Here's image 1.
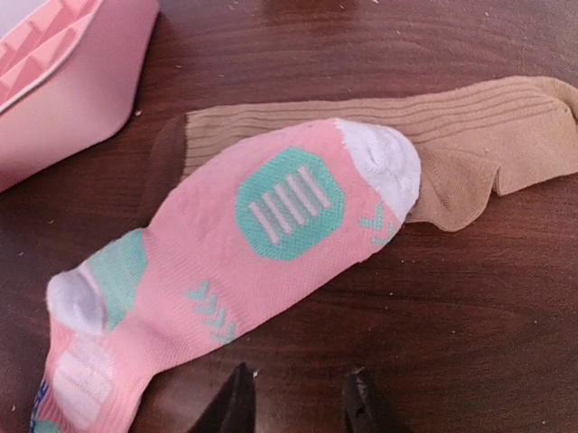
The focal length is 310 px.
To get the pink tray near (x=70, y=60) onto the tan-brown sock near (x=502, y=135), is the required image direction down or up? Down.
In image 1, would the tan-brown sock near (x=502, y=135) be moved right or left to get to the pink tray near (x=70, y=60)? Left.
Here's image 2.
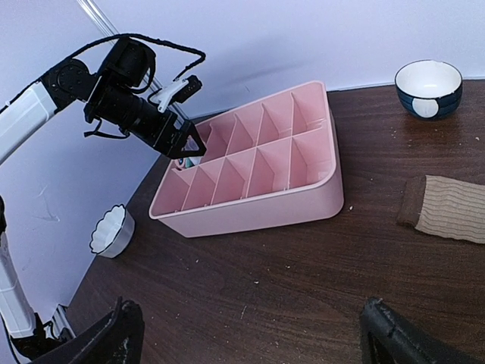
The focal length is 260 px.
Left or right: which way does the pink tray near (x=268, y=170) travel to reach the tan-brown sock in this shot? Right.
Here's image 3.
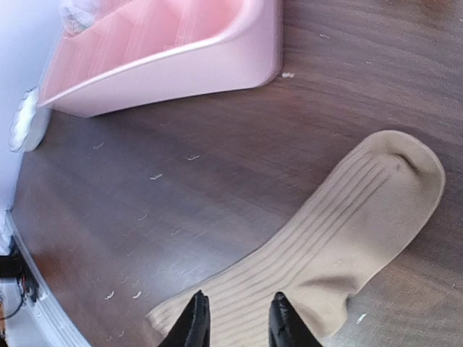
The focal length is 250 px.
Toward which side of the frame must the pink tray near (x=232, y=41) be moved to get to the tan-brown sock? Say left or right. Right.
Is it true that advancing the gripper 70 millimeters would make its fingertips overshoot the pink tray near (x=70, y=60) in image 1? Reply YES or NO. NO.
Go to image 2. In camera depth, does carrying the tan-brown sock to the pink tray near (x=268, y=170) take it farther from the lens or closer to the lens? Farther.
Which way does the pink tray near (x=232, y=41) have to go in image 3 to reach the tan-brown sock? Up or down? Down.
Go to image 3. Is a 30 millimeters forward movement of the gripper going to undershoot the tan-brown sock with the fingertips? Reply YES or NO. YES.
